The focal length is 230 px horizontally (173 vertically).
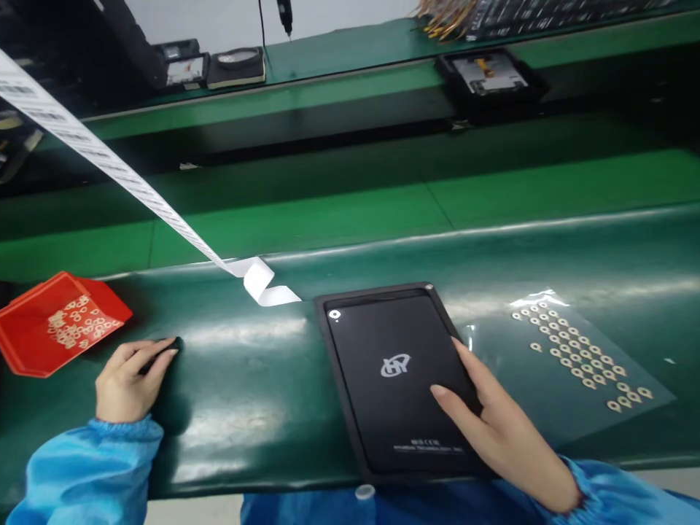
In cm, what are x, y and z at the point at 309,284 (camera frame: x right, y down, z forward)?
(-6.0, 4.3, 33.4)

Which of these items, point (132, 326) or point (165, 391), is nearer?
point (165, 391)

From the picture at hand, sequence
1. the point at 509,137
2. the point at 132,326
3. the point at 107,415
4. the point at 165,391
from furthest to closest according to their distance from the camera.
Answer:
the point at 509,137, the point at 132,326, the point at 165,391, the point at 107,415

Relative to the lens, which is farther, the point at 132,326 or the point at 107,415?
the point at 132,326

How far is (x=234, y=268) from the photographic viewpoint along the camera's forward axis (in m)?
0.287

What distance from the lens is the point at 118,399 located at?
0.196 m

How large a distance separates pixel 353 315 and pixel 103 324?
0.370m

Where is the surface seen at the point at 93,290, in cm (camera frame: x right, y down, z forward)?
(-35.3, 5.3, 24.4)

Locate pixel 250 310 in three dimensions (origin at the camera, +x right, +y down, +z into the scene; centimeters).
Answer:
(-14.1, 9.3, 30.7)

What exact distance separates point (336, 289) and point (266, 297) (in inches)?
4.01

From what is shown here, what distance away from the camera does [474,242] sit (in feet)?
1.267

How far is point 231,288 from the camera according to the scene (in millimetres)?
318

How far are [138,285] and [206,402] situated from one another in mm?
248

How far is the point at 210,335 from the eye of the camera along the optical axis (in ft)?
0.938

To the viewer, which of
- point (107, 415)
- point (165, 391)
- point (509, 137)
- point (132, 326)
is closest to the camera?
point (107, 415)

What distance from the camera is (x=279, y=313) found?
0.313 metres

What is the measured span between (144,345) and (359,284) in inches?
12.14

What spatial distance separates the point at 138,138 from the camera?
486mm

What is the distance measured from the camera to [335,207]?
41.0cm

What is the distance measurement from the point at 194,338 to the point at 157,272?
6.33 inches

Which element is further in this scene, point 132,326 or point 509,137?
point 509,137

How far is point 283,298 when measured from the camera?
0.976 feet

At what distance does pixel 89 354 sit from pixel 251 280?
28.5cm
